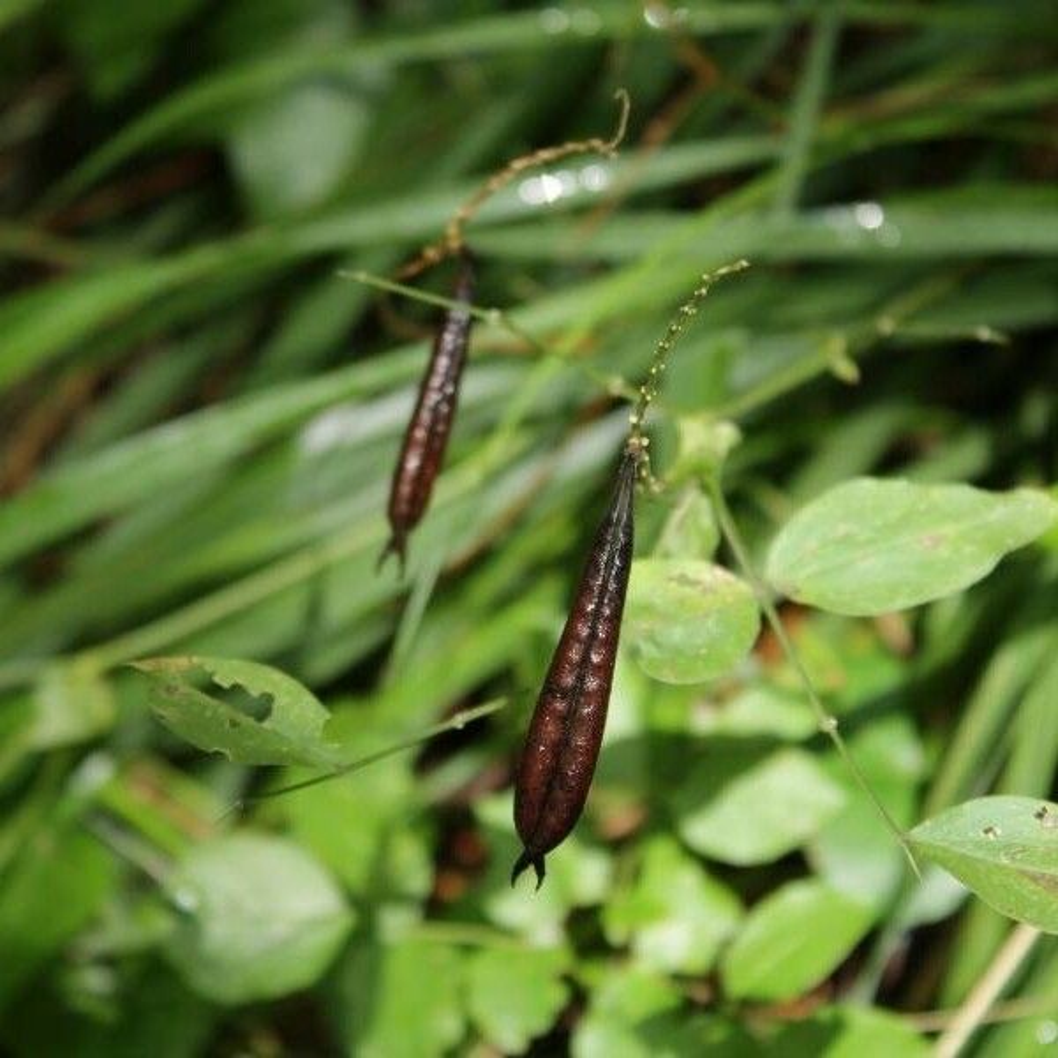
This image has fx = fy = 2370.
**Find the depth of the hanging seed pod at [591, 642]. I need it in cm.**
21.8 cm

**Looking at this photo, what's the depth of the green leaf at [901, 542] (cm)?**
24.8 cm

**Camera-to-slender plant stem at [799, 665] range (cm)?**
24.4 cm

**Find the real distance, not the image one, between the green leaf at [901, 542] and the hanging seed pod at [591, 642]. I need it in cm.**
4.6 cm

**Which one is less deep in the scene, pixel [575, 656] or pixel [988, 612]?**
pixel [575, 656]

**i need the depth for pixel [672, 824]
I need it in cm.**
30.6 cm

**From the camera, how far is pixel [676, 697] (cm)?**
30.9 cm

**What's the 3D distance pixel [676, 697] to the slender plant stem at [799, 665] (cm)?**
6.6 cm

